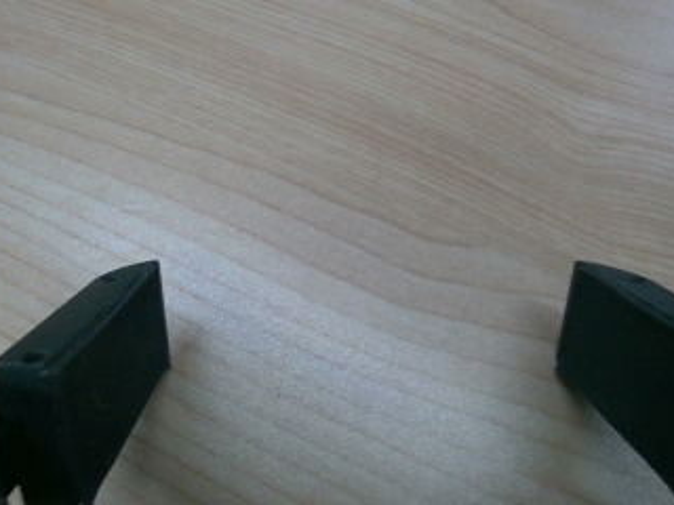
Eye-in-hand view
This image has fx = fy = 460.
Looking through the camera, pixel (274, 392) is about 10.5 centimeters away.
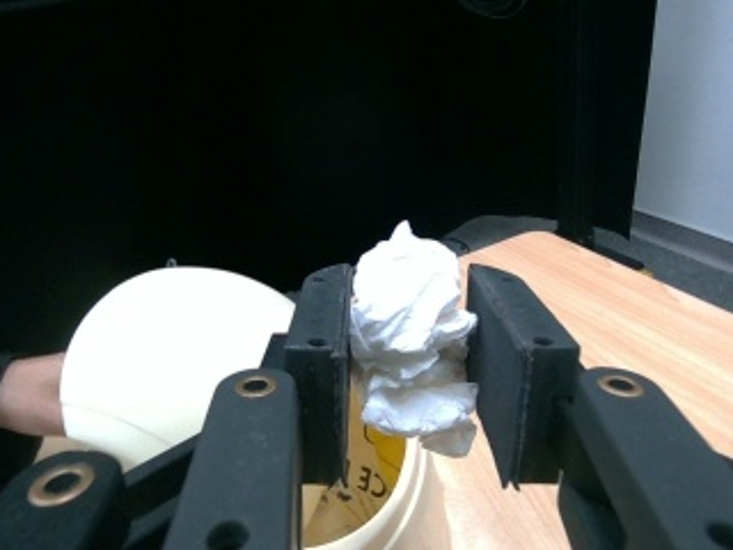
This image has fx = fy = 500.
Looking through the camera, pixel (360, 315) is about 9.4 centimeters away.
